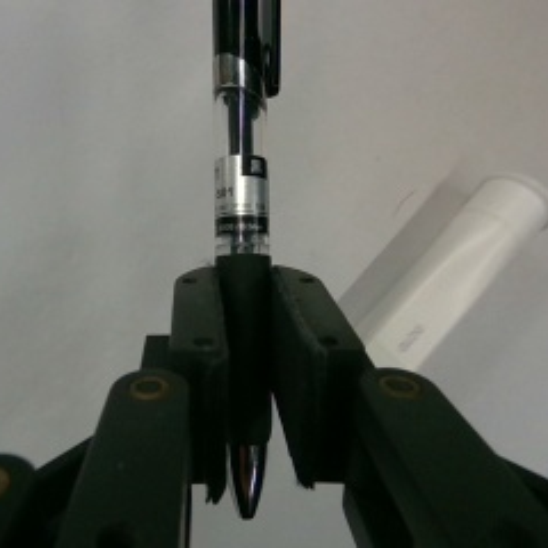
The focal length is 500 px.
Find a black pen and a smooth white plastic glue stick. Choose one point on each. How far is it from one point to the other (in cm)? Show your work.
Black pen: at (240, 197), depth ≈ 8.8 cm
Smooth white plastic glue stick: at (503, 215), depth ≈ 16.1 cm
Offset across the image ≈ 9.1 cm
Depth offset = 16.1 - 8.8 = 7.3 cm
Distance = √(offset across the image² + depth offset²) = √(9.1² + 7.3²) = 11.7 cm
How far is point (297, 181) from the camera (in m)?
0.179
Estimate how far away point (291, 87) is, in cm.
18.5
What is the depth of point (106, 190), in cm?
16.9
